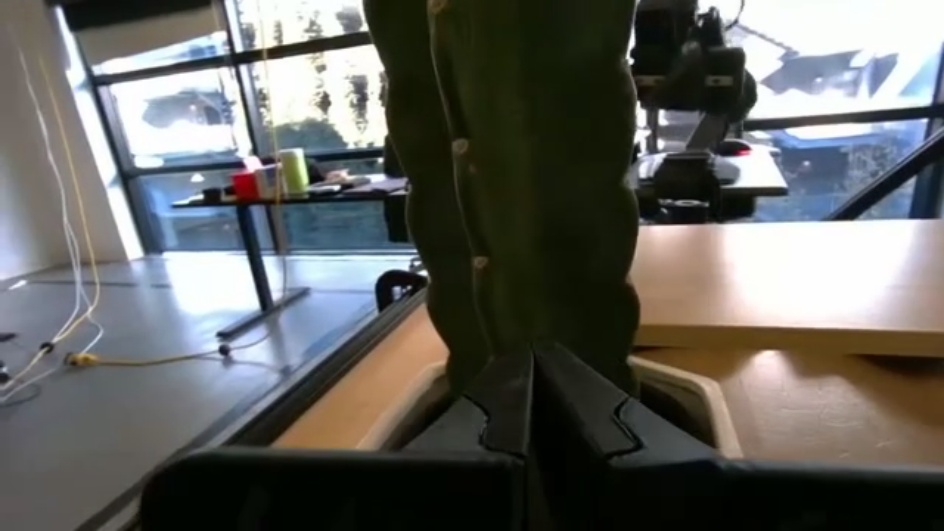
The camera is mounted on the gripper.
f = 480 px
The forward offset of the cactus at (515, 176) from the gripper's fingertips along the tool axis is 2 cm.
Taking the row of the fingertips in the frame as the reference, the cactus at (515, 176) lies above it.
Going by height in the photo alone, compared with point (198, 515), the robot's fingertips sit higher.
